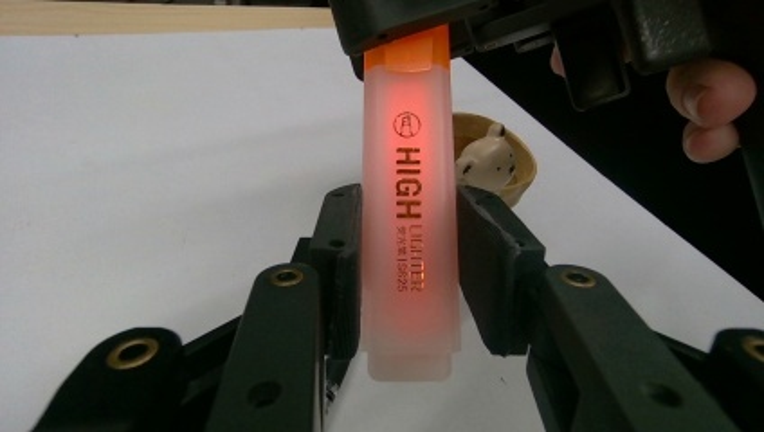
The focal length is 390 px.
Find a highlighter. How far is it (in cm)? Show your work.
Location: (409, 224)
Endpoints: (363, 203), (454, 203)
Apparent size = 454 - 363 = 91 px
Physical size ≈ 2.2 cm
Distance = focal length · physical size / apparent size = 390 · 2.2 / 91 = 9.4 cm
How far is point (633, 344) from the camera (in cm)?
5.5
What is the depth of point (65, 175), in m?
0.217
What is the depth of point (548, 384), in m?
0.069
